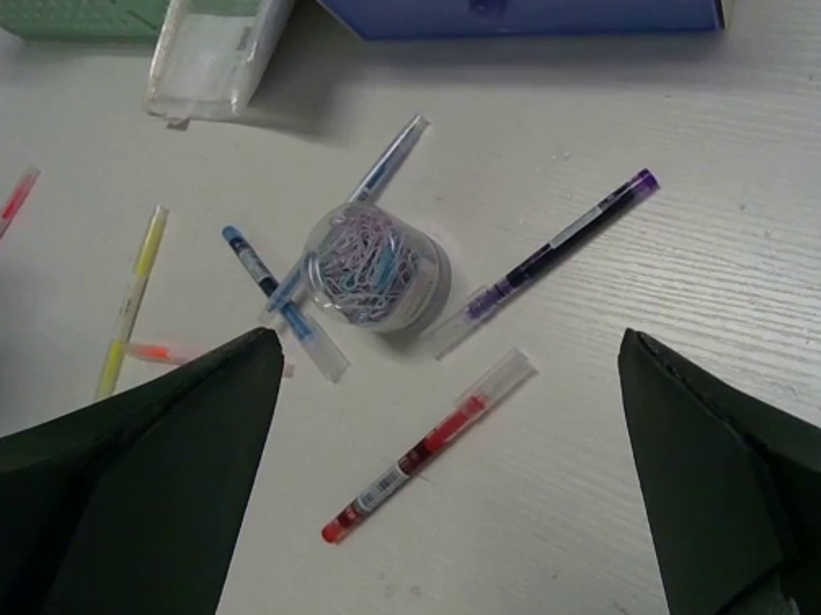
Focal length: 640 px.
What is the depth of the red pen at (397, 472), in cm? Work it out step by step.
True span ≈ 14.1 cm
Opposite edges: (324, 537), (526, 359)
Span in pixels = sqrt((526 - 324)^2 + (537 - 359)^2) = 269 px
Distance from the camera = focal length * true span / span in pixels = 640 * 14.1 / 269 = 33.5 cm
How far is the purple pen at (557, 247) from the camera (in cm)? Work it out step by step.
True span ≈ 14.0 cm
Opposite edges: (430, 347), (650, 175)
Span in pixels = sqrt((650 - 430)^2 + (347 - 175)^2) = 279 px
Distance from the camera = focal length * true span / span in pixels = 640 * 14.0 / 279 = 32.1 cm
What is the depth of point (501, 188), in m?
0.341
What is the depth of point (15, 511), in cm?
6.4
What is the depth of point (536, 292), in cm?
31.6
